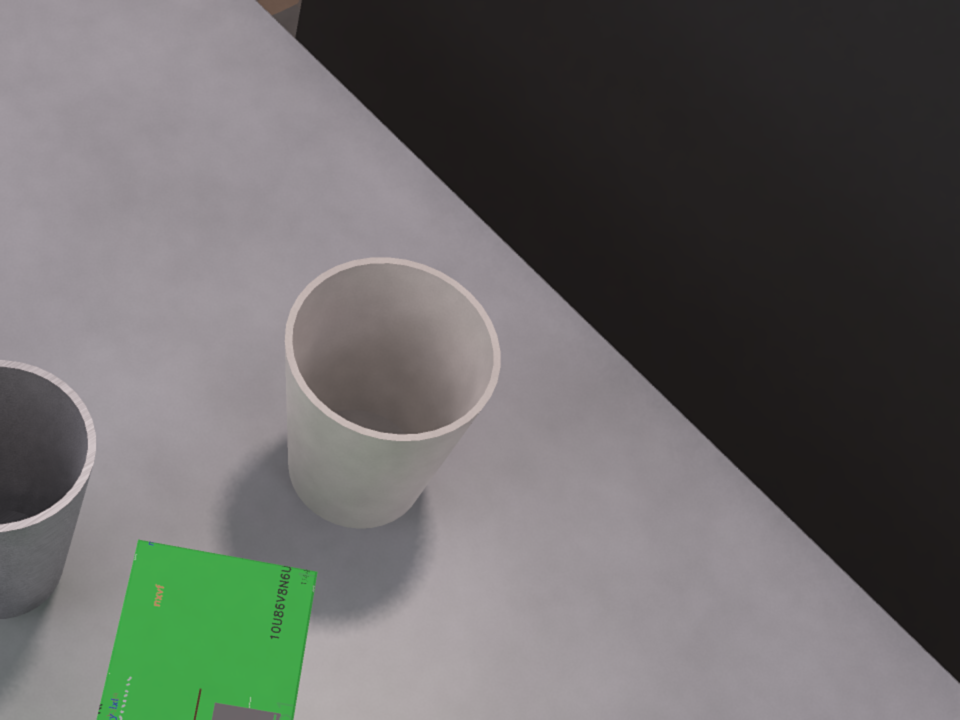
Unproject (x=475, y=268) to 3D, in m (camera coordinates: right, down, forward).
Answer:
(-0.002, -0.046, 0.852)

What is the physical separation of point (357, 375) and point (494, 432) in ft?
0.247

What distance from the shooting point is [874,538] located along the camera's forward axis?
1.000 m

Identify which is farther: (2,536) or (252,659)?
(2,536)

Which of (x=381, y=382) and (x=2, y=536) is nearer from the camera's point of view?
(x=2, y=536)

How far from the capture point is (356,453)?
2.247ft

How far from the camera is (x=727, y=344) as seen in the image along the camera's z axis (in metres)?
1.007

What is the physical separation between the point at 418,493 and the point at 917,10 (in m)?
0.318

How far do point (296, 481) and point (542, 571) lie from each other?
4.63 inches

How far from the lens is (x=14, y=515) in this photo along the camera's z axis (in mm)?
724

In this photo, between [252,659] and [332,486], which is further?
[332,486]

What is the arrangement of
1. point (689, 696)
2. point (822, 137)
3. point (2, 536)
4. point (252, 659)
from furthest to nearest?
1. point (822, 137)
2. point (689, 696)
3. point (2, 536)
4. point (252, 659)

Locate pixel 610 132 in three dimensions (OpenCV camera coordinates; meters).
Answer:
(0.075, -0.131, 0.985)

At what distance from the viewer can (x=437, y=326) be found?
735mm

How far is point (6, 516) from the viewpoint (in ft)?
2.371

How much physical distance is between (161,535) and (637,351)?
1.380 feet

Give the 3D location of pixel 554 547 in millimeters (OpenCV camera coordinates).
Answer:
(34, 85, 775)

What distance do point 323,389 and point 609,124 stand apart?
11.81 inches

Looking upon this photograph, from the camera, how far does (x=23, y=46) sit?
867 millimetres

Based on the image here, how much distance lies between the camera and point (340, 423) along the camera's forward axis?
0.668m

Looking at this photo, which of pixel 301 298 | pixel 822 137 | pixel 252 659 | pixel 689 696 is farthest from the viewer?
pixel 822 137

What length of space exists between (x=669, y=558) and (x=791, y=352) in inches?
8.89

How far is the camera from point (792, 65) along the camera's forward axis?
33.68 inches
